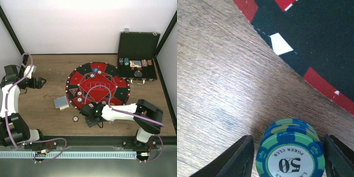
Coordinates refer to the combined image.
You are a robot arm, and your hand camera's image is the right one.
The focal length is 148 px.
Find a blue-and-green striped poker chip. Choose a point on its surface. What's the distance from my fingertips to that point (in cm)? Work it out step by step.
Where the fingertips would meet: at (288, 144), depth ≈ 9.5 cm
Blue-and-green striped poker chip: at (290, 157), depth ≈ 8.2 cm
Ahead = object depth − fingertip depth = 8.2 − 9.5 = -1.3 cm
Right of the fingertips ≈ 0.1 cm
Down from the fingertips ≈ 0.3 cm
Distance = √(ahead² + right² + down²) = √((-1.3)² + 0.1² + 0.3²) = 1.3 cm
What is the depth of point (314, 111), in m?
0.094
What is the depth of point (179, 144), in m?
0.104
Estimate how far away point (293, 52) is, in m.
0.084
